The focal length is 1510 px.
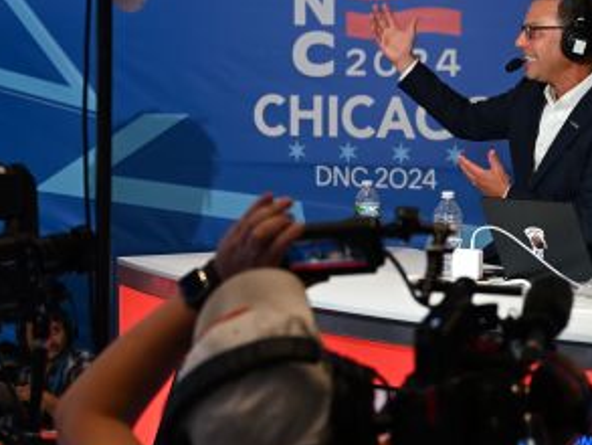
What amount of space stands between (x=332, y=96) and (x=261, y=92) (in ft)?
0.98

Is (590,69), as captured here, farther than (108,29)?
Yes

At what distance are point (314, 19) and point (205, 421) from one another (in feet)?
15.9

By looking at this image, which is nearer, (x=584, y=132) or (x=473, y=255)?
(x=473, y=255)

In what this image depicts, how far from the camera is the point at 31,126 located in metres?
6.37

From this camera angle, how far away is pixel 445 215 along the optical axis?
15.5 feet

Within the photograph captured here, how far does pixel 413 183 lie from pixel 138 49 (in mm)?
1283

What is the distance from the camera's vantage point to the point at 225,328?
3.85 ft

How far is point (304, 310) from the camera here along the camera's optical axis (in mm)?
1197

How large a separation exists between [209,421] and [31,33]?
5.36 m

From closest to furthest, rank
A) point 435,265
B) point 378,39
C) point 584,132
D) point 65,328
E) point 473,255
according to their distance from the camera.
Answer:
1. point 435,265
2. point 65,328
3. point 473,255
4. point 584,132
5. point 378,39

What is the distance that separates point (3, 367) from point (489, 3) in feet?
13.0

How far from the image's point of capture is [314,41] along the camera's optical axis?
5900 millimetres

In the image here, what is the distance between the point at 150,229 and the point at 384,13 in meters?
1.37

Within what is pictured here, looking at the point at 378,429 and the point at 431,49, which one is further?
the point at 431,49

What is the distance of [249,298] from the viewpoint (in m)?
1.21

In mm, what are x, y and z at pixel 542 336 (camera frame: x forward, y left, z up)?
(1351, -219, -102)

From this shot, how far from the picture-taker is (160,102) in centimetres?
618

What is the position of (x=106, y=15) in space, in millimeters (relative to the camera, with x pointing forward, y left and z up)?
(2124, 267, 291)

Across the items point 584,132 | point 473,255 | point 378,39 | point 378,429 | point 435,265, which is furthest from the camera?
point 378,39

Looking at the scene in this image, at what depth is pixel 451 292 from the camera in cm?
137

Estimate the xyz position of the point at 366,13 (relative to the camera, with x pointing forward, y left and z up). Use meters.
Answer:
(5.80, -0.27, 0.80)

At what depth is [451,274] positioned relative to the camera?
3.67m
